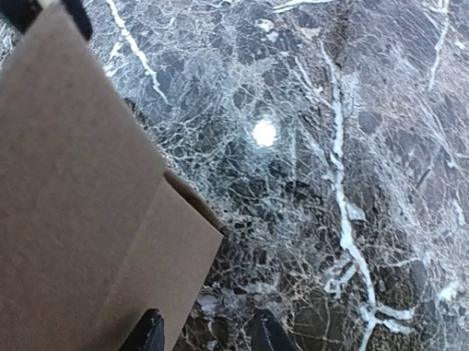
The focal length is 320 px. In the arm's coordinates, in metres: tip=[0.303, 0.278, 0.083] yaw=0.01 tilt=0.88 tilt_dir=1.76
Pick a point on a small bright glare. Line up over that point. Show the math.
Small bright glare: pixel (264, 130)
Going straight down, the gripper lands at: (239, 310)
Offset right in the picture ≈ 0.020 m
Offset up in the picture ≈ 0.107 m
Picture right, in the arm's axes = (cos(yaw), sin(yaw)) = (cos(0.01), sin(0.01)) = (1.000, 0.010)
Picture up, in the arm's axes = (-sin(yaw), cos(yaw)) = (-0.010, 1.000)
Move = offset right · picture right + offset up · picture up = 0.020 · (1.000, 0.010) + 0.107 · (-0.010, 1.000) = (0.019, 0.107) m
New position = tip + move = (0.303, 0.278) + (0.019, 0.107) = (0.322, 0.385) m
Distance to move = √(0.019² + 0.107²) = 0.109 m
Lined up before moving (within 0.02 m)? 0.109 ≥ 0.02, so no
